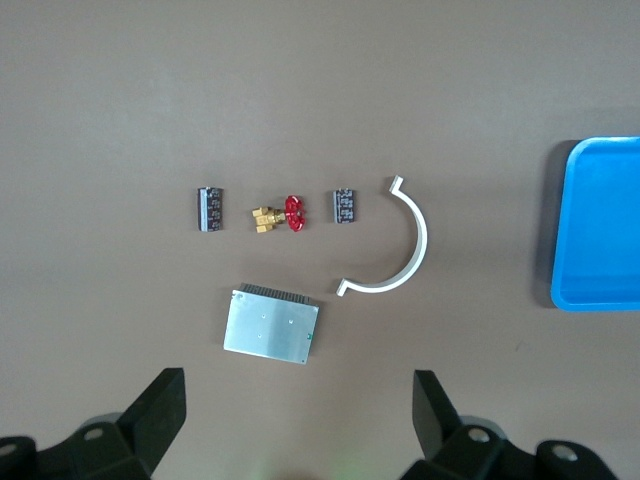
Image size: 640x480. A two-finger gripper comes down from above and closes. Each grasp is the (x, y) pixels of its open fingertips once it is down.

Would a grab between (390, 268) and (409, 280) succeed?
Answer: Yes

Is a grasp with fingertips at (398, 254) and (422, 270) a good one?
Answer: Yes

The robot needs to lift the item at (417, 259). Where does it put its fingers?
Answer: [[404, 248], [425, 260]]

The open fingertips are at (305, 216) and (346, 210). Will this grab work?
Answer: No

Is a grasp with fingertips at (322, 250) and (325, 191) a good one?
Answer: No

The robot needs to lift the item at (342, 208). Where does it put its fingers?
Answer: [[326, 205], [358, 204]]

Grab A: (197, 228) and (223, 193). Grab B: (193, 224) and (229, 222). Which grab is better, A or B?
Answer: B

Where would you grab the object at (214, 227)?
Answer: [[194, 207], [226, 209]]

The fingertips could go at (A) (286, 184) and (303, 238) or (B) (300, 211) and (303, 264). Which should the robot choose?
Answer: A

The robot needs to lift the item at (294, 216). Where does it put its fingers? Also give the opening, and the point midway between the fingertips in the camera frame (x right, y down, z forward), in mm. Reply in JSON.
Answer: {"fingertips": [[280, 214], [308, 208]], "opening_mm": 42, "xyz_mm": [-42, -48, 571]}

